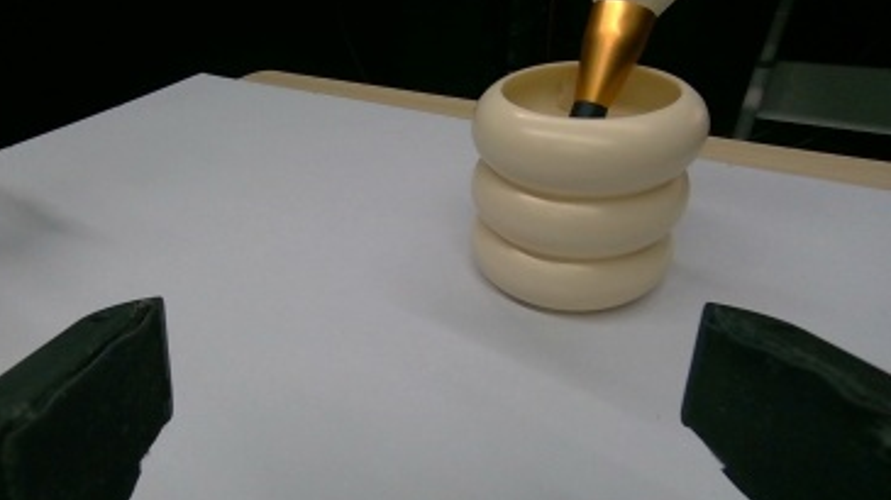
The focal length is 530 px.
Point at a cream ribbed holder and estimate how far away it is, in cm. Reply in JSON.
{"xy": [579, 189], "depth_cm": 22.2}
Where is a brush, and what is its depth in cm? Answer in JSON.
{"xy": [611, 54], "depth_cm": 24.6}
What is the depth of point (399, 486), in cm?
20.0
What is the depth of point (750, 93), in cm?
133.1
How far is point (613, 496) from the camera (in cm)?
18.8
